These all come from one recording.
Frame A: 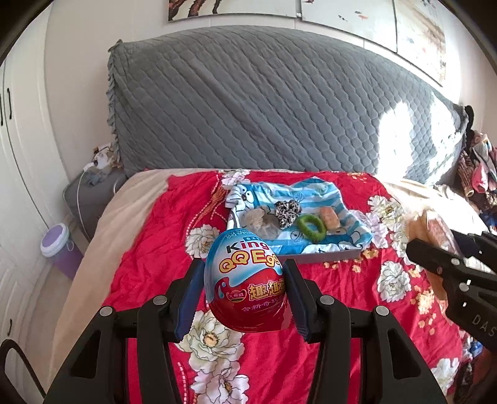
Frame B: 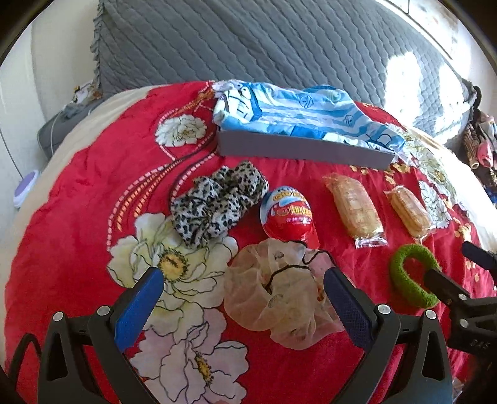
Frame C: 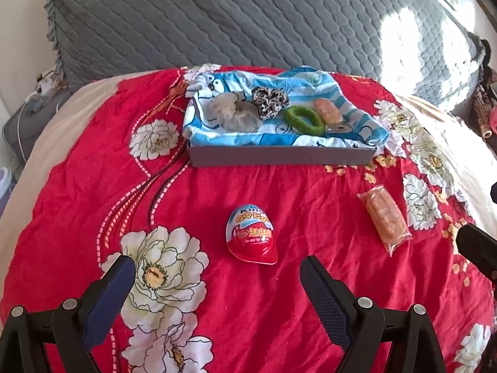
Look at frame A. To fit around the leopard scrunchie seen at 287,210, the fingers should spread 6.2 cm.
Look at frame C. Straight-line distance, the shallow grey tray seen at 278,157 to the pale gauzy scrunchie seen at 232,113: 11.2 cm.
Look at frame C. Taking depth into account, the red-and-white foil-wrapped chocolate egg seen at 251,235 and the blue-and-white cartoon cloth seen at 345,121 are 28.8 cm apart.
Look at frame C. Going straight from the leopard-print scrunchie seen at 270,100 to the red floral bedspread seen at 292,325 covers 35.6 cm.
